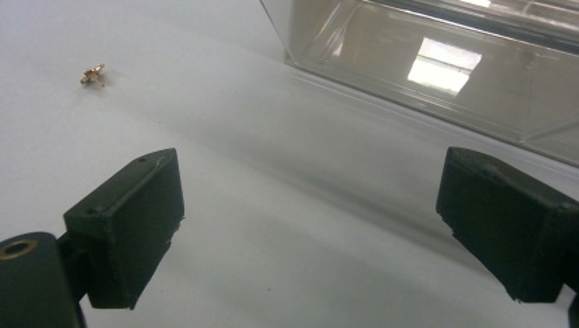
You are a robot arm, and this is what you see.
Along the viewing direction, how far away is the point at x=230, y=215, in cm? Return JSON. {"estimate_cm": 13.4}
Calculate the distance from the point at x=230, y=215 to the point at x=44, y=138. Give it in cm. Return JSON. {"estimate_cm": 11.1}
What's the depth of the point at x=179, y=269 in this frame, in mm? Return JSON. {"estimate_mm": 122}
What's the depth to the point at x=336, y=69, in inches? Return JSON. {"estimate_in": 7.0}
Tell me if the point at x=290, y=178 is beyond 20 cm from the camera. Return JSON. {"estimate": false}
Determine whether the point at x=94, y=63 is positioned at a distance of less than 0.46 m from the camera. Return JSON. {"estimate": true}
